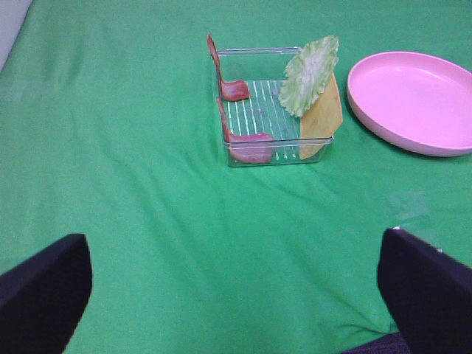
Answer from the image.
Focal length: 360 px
Pointing the fingers straight at the lettuce leaf calls for a shift of 10.9 centimeters to the right and 1.0 centimeters up.
